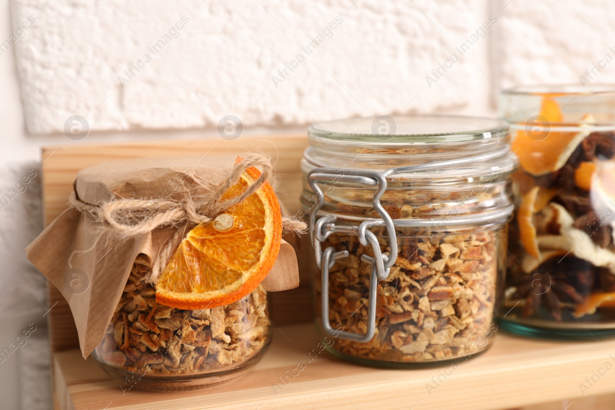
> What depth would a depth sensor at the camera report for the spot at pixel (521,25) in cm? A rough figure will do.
48 centimetres.
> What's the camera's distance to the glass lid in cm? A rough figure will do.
40 centimetres.
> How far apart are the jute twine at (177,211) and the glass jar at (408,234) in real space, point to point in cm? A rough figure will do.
10 centimetres.
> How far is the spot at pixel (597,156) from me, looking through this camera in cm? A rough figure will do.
40 centimetres.
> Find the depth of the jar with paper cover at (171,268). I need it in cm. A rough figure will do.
33 centimetres.
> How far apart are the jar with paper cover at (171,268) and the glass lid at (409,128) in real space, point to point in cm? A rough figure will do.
14 centimetres.
